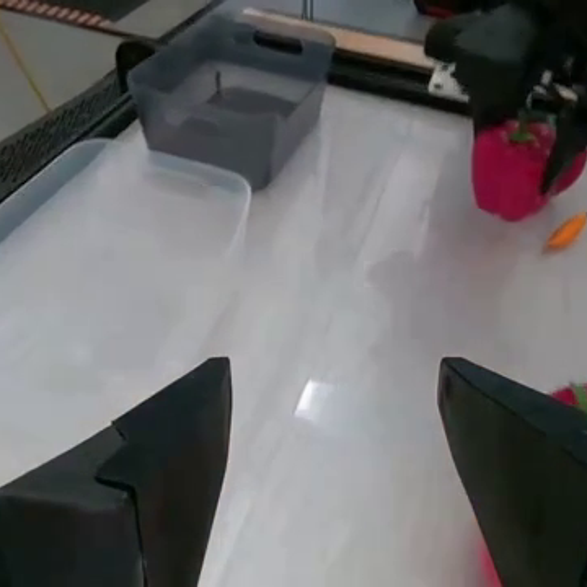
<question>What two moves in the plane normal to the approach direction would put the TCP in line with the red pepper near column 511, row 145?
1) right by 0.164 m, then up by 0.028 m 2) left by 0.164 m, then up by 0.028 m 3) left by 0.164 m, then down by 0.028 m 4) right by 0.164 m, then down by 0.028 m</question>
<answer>1</answer>
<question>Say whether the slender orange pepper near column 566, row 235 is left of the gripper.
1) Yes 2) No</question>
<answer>2</answer>
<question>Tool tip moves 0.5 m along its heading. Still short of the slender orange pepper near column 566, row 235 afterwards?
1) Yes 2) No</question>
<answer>2</answer>
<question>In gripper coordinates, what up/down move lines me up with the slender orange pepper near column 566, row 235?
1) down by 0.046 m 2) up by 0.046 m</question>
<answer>1</answer>
